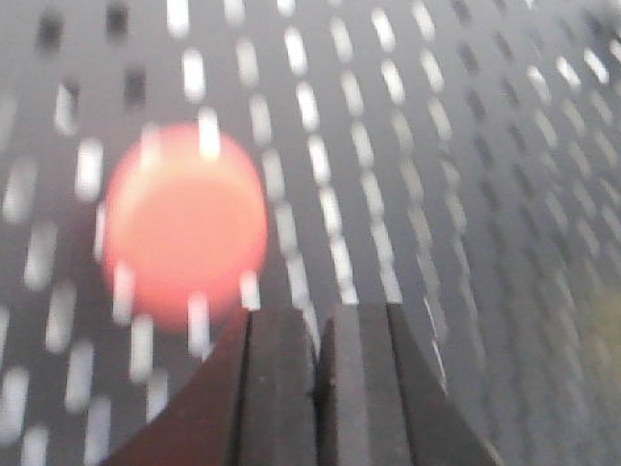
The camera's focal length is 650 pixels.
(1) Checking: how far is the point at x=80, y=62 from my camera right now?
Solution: It's 16.0 cm away.
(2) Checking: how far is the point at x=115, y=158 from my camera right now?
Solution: It's 16.8 cm away.
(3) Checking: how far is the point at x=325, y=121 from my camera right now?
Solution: It's 19.0 cm away.
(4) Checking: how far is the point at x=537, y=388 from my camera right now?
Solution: It's 25.2 cm away.
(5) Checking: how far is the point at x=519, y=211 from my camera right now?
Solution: It's 23.6 cm away.
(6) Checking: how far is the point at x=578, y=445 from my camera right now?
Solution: It's 27.0 cm away.
